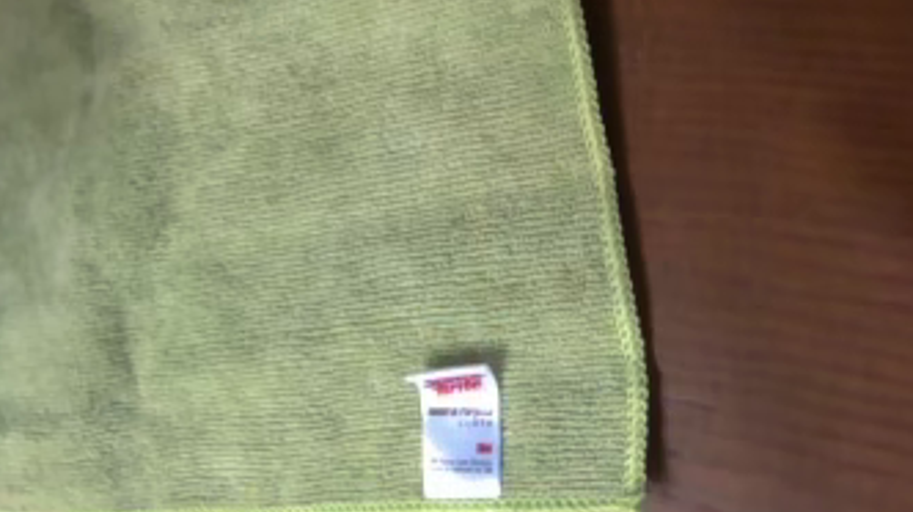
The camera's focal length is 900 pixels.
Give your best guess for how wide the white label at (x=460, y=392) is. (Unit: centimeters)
2.1 cm.
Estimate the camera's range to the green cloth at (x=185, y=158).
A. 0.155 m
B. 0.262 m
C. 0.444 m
B
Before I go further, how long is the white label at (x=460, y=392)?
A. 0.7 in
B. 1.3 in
B
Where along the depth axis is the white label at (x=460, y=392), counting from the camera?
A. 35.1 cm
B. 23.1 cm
B
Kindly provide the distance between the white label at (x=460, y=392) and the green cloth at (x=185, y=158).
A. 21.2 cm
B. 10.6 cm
B
